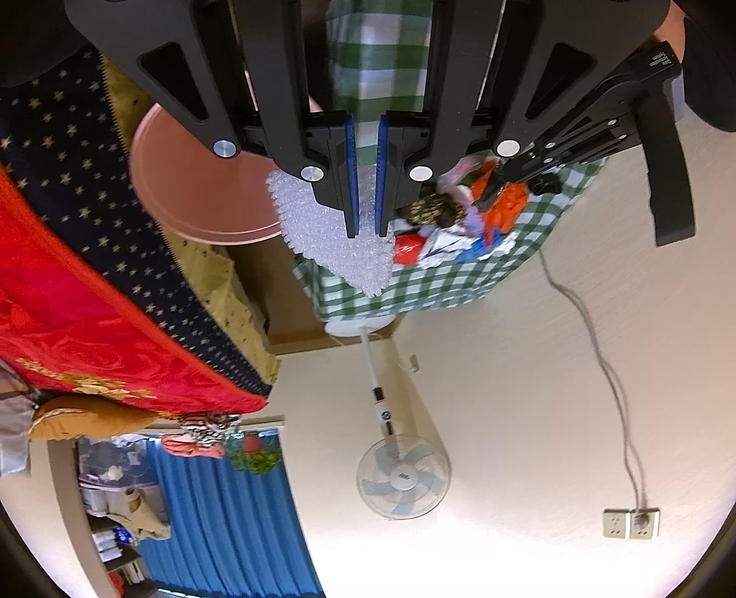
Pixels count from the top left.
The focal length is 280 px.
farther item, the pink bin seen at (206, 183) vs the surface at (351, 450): The surface at (351, 450)
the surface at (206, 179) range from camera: 35.9 cm
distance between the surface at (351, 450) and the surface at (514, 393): 104.9 cm
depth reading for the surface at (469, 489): 93.7 cm
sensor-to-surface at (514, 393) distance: 68.7 cm
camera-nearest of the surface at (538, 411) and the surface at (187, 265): The surface at (187, 265)
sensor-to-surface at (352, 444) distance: 141.6 cm
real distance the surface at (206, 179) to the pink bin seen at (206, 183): 0.7 cm
